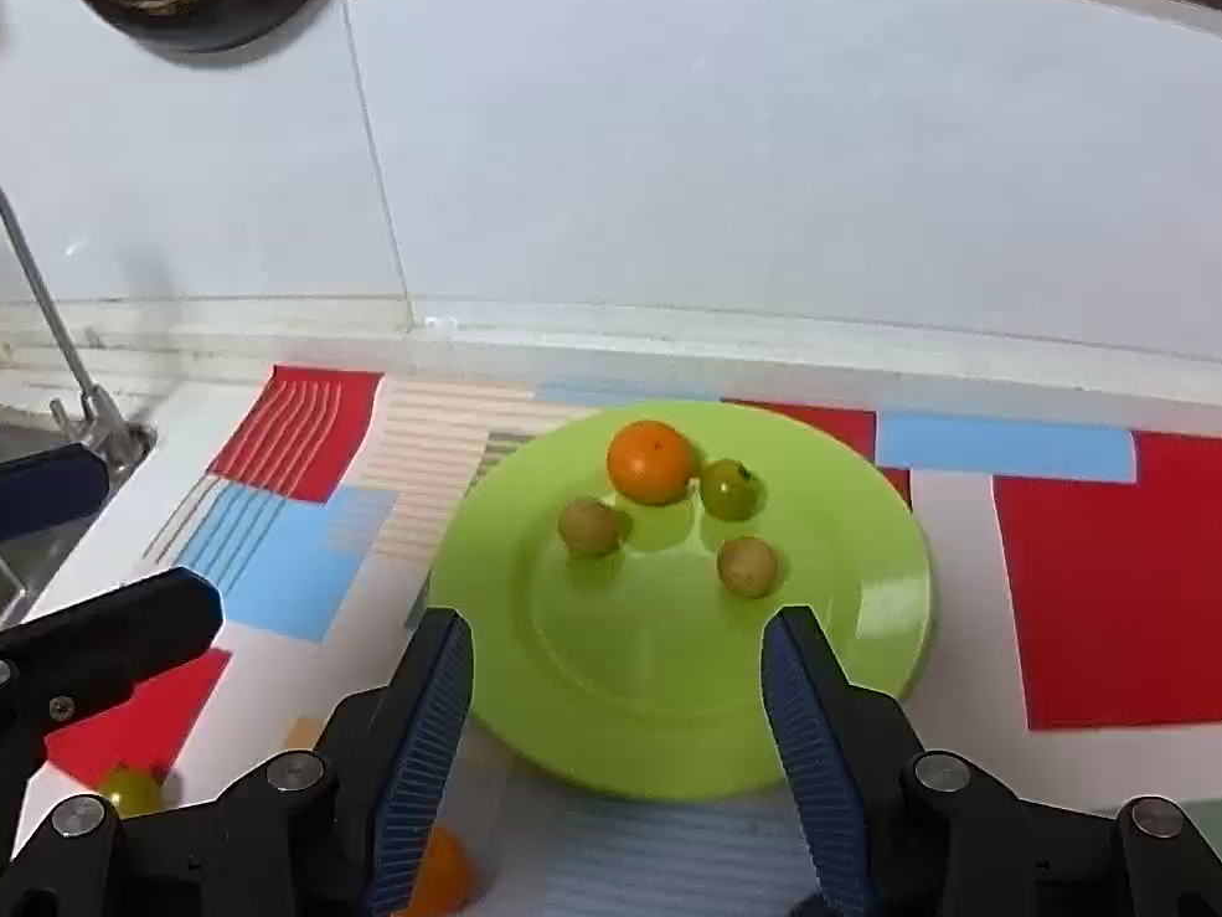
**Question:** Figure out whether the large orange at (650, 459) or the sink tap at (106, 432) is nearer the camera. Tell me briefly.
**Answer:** Going with the large orange.

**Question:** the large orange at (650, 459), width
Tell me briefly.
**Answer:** Close to 41 mm.

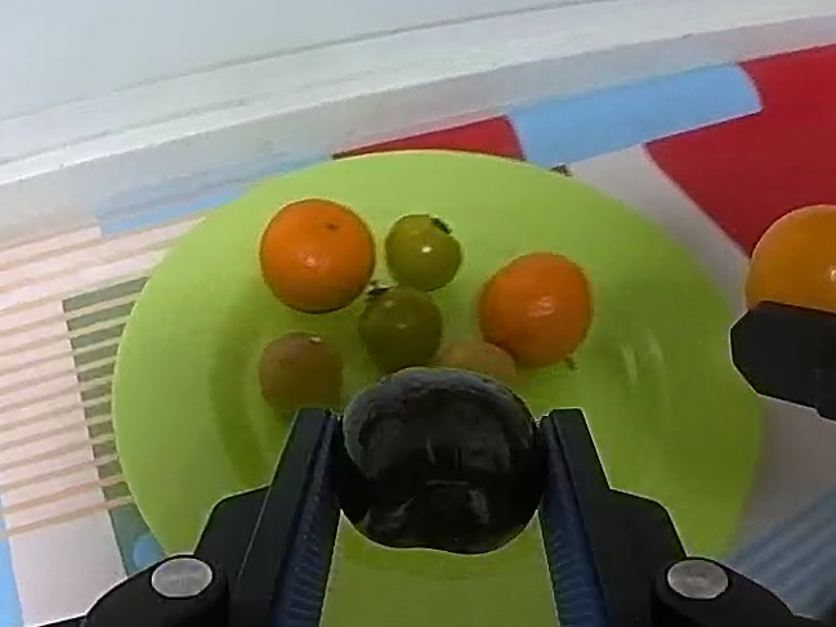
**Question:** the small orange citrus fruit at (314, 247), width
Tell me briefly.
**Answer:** Close to 41 mm.

